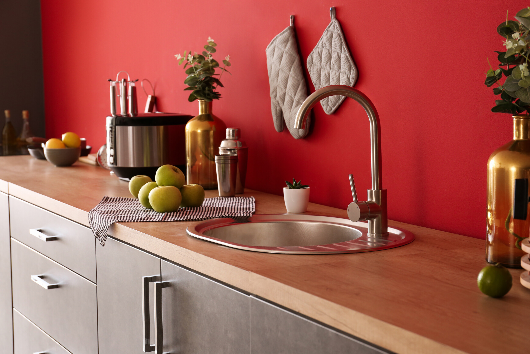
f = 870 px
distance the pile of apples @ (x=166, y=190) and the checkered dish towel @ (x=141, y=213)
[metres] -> Approximately 0.09 m
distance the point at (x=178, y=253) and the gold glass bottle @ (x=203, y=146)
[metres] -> Approximately 0.71 m
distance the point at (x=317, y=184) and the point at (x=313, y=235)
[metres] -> Approximately 0.27 m
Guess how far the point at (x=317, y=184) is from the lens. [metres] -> Approximately 2.42 m
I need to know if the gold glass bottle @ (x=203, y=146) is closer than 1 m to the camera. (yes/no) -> No
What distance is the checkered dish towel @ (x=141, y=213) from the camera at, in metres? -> Approximately 2.22 m
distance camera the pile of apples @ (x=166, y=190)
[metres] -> Approximately 2.23 m
